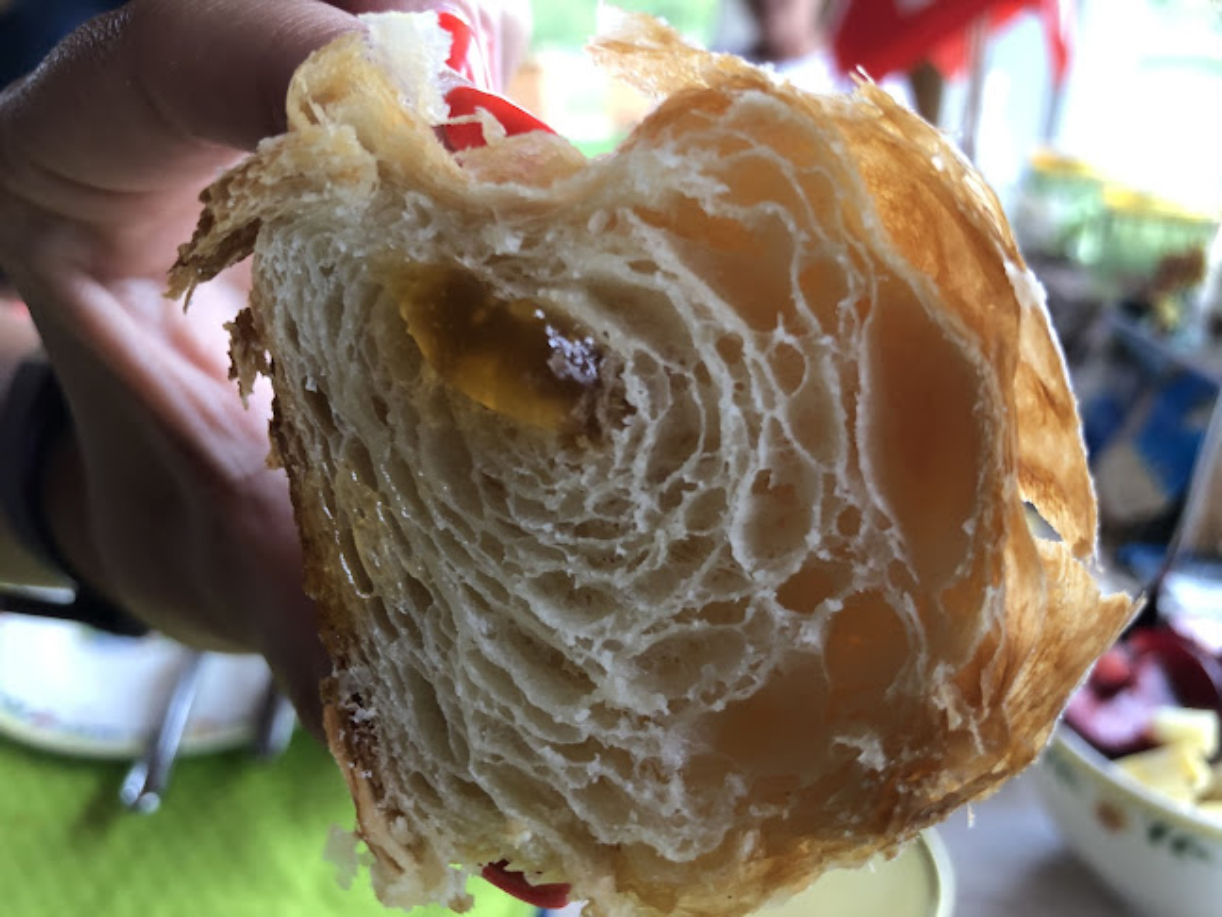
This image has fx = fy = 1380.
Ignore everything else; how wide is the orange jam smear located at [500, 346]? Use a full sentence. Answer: The span of the orange jam smear located at [500, 346] from edge to edge is 10 mm.
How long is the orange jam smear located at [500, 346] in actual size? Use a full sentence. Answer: The span of the orange jam smear located at [500, 346] along its longest direction is 20 mm.
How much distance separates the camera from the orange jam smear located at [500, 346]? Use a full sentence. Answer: Along the camera's viewing axis, the orange jam smear located at [500, 346] is 115 mm out.
